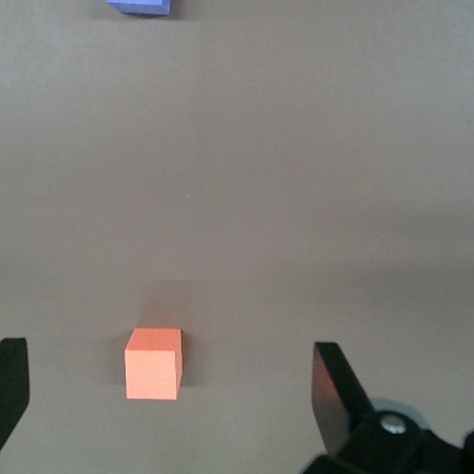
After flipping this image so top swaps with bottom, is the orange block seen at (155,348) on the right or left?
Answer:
Left
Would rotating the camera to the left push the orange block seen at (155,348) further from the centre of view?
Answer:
No
